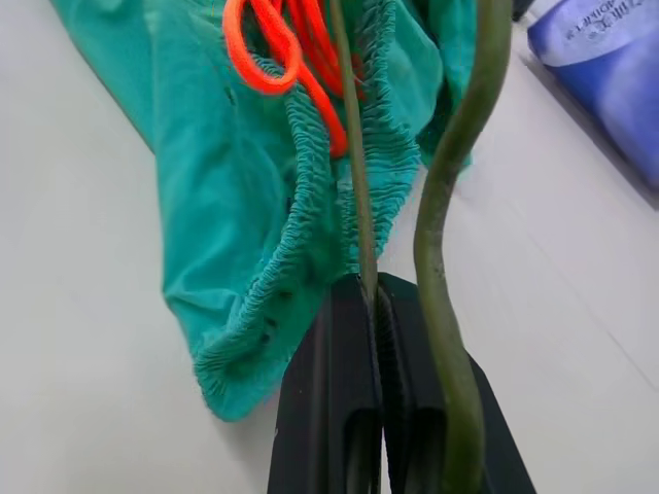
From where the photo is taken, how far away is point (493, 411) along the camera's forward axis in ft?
0.207

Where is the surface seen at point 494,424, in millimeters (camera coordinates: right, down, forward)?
(26, 27, 62)

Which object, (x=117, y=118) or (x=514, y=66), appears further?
(x=514, y=66)

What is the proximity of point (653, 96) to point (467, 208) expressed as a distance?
0.251 metres

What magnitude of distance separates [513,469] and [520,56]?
1.748ft

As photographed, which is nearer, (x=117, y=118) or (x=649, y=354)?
(x=117, y=118)

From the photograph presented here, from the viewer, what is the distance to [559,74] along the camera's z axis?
433 millimetres

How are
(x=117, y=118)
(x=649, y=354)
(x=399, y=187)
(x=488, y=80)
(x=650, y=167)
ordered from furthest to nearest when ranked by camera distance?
(x=650, y=167), (x=649, y=354), (x=117, y=118), (x=399, y=187), (x=488, y=80)

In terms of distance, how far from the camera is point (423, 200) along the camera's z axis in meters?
0.061

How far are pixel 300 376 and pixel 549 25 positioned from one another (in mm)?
506

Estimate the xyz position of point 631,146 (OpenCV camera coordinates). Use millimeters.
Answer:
(300, -98, 390)

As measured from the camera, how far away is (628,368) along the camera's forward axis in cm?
26.5

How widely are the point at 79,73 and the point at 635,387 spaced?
1.257 feet

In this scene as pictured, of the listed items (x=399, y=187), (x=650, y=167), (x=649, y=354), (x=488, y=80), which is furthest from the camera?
(x=650, y=167)

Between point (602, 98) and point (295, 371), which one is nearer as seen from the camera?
point (295, 371)

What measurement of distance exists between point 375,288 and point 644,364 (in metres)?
0.291

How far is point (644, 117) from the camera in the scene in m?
0.379

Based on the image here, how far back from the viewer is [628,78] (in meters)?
0.386

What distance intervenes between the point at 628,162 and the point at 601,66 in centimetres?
10.3

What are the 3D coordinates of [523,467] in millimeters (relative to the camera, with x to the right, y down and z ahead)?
(29, 32, 58)

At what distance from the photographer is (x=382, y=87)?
0.115m

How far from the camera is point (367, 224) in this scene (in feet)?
0.303

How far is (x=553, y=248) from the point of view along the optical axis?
11.93 inches
